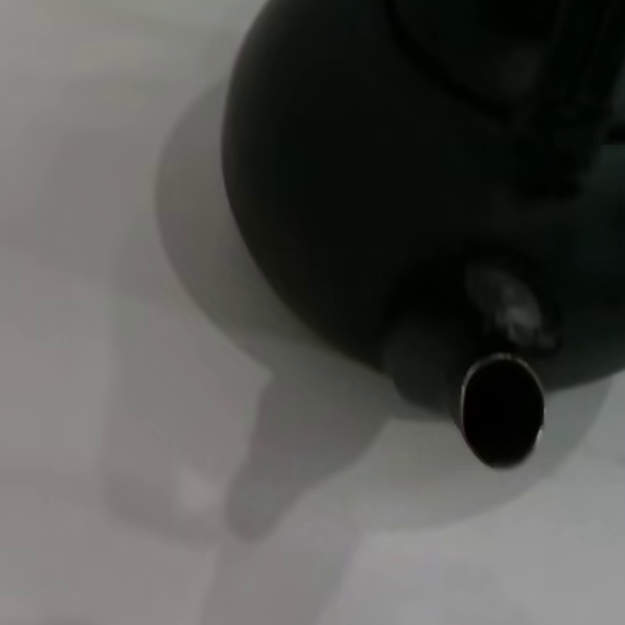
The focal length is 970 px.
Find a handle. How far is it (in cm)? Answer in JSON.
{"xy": [563, 120], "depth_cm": 18.4}
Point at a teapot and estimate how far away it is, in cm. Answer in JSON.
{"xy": [485, 139], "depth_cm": 19.6}
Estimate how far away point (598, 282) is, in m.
0.201
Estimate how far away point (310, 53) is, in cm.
21.6
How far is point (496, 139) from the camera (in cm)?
19.6
